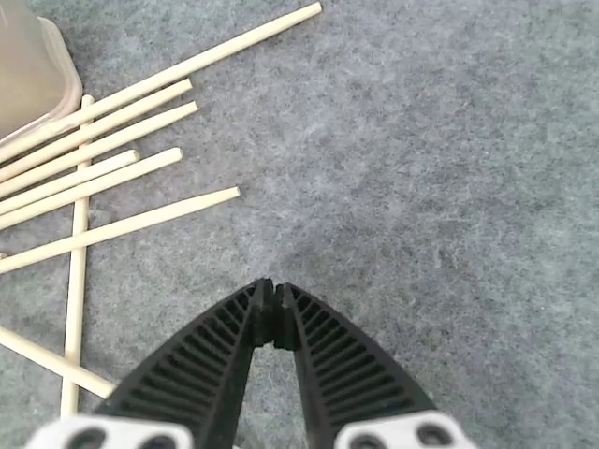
Prompt: What distance separates the surface at (423, 191) from the camera, in metres? Digits only.
Response: 0.163

Prompt: ok so the surface at (434, 252) and the surface at (189, 400), which one is further away from the camera in this shot
Response: surface at (434, 252)

Prompt: How far apart are the surface at (189, 400) and the surface at (423, 191) in real space, point to point, in metres? Digits only.
Response: 0.115

Prompt: How far is the surface at (199, 139) from me, looking through this camera, in metres? Digits only.
Response: 0.187

Prompt: Kindly provide the distance between the surface at (199, 139) and the surface at (212, 360). Give it in metres. Digits only.
Response: 0.116

Prompt: Which is the more faraway one, the surface at (212, 360) or the surface at (109, 167)?
Response: surface at (109, 167)

